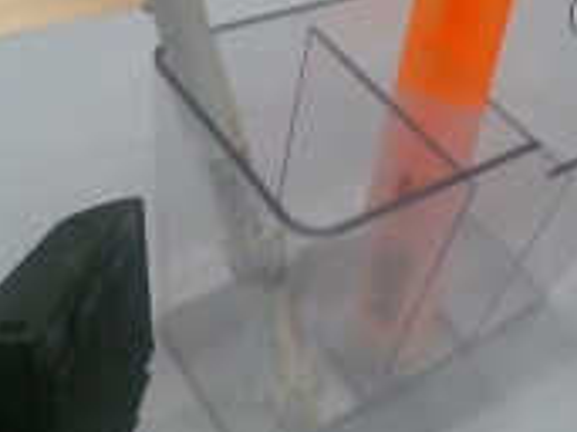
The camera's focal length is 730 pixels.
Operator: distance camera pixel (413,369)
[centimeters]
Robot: 21.8cm
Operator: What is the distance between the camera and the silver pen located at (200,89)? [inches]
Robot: 6.0in
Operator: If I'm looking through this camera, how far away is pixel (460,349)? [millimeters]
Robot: 234mm
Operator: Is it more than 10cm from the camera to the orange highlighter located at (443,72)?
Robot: yes
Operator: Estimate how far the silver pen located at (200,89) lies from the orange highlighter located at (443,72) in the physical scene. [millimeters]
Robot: 66mm
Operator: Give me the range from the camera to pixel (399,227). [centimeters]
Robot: 14.1cm
